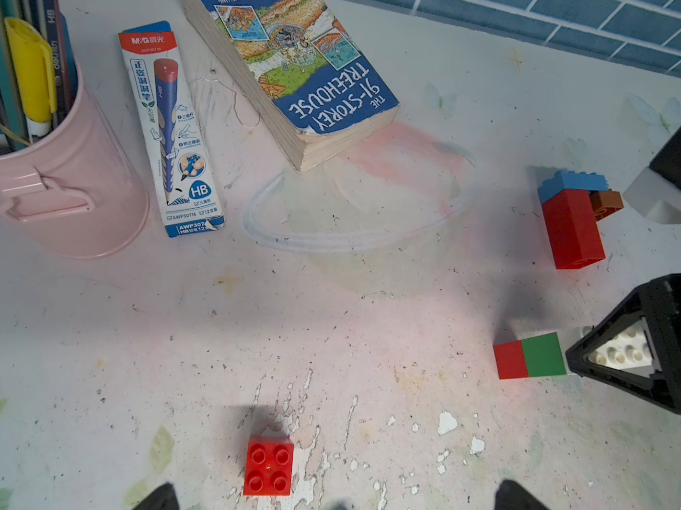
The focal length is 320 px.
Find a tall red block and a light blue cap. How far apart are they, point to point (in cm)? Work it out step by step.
Tall red block: at (571, 229), depth ~ 34.6 cm
Light blue cap: at (573, 184), depth ~ 35.8 cm
Difference across the image ~ 5.1 cm
Depth difference = 35.8 - 34.6 = 1.2 cm
Distance = sqrt(difference across the image**2 + depth difference**2) = sqrt(5.1**2 + 1.2**2) = 5.2 cm
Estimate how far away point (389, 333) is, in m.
0.30
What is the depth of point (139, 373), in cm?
25.0
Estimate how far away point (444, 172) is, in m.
0.36
